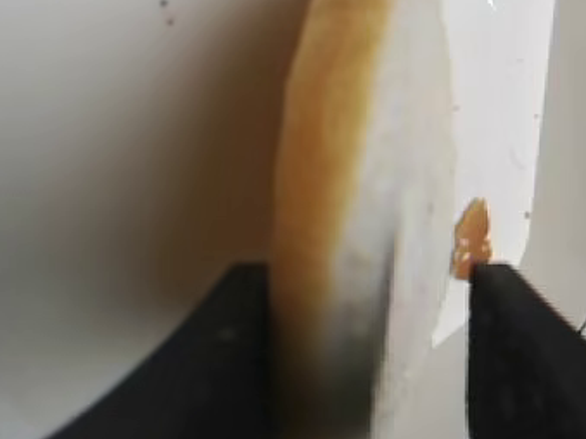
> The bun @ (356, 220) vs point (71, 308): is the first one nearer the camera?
Yes.
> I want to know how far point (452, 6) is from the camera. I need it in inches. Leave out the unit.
7.3
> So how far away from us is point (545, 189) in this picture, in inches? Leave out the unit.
9.8
